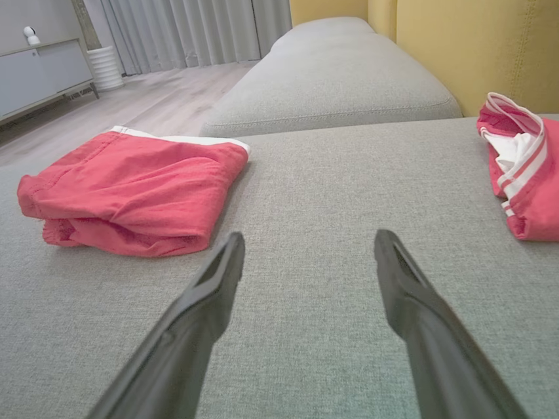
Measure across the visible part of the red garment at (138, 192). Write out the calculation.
Real size ≈ 16.4 cm
Edges: (21, 179), (224, 202)
Size in the image = √((224 − 21)² + (202 − 179)²) = 204 px
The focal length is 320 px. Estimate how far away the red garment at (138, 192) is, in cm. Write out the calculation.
Distance = focal length × real size / size in the image = 320 × 16.4 / 204 = 25.7 cm
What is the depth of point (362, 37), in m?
1.324
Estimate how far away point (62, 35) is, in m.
2.846
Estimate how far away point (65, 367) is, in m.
0.183
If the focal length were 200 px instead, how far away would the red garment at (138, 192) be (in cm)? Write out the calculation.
Distance = focal length × real size / size in the image = 200 × 16.4 / 204 = 16.1 cm
